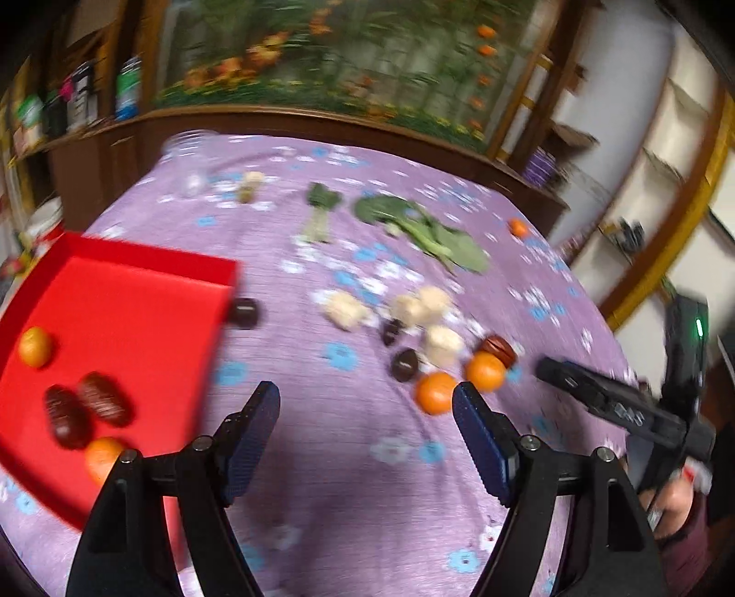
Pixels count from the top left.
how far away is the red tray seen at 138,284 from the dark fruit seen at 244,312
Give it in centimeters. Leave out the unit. 12.0
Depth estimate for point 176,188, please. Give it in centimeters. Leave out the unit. 31.3
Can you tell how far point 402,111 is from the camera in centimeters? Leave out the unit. 110.7
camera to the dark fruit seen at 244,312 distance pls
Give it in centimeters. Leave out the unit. 20.5
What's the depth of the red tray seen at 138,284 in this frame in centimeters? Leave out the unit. 19.8
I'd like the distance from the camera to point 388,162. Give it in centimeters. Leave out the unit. 59.4
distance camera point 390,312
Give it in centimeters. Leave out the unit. 26.6
